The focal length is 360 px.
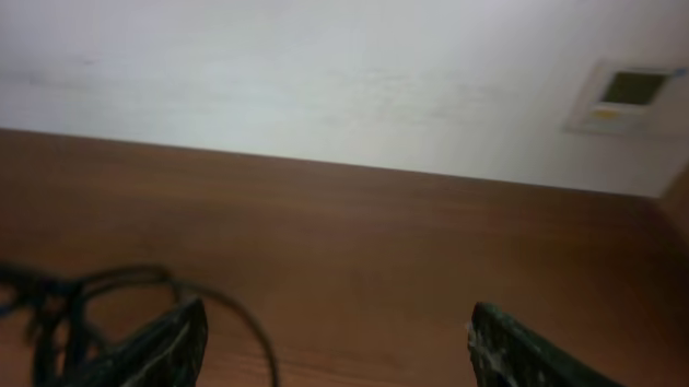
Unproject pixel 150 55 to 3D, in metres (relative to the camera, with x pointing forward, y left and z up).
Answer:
(0.620, 0.343, 0.245)

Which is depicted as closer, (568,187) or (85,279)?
(85,279)

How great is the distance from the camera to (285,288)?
0.51 meters

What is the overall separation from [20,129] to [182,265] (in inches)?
22.72

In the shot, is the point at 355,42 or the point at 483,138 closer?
the point at 355,42

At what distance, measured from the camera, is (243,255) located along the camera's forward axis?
0.55 meters

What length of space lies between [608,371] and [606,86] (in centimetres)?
42.1

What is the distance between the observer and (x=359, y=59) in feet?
1.93

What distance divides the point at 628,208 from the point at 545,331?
37.5 cm

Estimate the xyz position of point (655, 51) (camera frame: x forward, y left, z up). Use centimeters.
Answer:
(53.2, -46.8, 21.3)

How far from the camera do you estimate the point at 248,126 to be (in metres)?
0.70

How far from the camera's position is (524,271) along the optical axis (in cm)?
55.5

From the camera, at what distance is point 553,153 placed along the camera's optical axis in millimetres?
667

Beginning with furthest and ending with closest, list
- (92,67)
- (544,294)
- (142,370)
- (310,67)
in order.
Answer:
(92,67), (310,67), (544,294), (142,370)

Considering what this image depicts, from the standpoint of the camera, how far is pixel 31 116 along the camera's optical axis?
0.74 m

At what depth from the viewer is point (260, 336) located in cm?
45.5

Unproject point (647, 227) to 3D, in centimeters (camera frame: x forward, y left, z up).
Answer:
(64.6, -55.4, -6.3)

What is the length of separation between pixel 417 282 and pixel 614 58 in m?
0.46

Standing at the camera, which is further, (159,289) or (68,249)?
(68,249)

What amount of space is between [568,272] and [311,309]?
1.332ft

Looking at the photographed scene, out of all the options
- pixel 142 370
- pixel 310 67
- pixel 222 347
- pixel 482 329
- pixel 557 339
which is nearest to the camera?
pixel 142 370

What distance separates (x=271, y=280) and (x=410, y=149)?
0.36 m

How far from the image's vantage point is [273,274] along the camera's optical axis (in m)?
0.53
